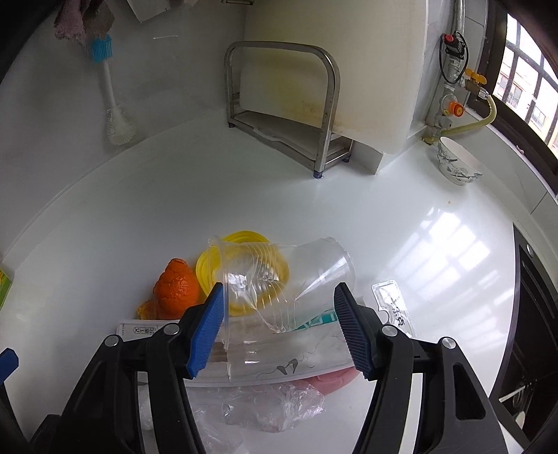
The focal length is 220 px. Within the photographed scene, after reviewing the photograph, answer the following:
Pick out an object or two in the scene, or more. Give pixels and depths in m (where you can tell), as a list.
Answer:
- orange peel (176, 290): 0.140 m
- yellow lid (209, 265): 0.176 m
- clear tray (279, 360)
- crushed clear cup (255, 279)
- counter (349, 217): 0.237 m

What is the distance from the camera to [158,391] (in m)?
0.043

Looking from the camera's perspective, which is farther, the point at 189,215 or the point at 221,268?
the point at 189,215

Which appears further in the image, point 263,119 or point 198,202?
point 263,119

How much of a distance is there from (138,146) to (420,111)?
53.8 centimetres

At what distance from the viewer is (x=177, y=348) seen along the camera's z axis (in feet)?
0.219

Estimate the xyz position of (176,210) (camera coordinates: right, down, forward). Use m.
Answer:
(-0.122, -0.033, 0.231)

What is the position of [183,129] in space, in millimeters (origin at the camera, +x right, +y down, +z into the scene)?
(-164, -184, 304)

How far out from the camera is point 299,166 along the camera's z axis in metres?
0.289

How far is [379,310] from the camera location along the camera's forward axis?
0.437 feet

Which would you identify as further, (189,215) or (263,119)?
(263,119)

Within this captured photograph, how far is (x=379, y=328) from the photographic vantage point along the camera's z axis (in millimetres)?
76

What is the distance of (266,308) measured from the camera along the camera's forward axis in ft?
0.522

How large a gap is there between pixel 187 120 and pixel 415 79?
0.336 metres

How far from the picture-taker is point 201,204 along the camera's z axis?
237mm

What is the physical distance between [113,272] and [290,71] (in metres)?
0.310

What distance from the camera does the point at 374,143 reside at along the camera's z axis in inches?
7.71

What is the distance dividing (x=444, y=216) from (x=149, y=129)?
0.477 meters
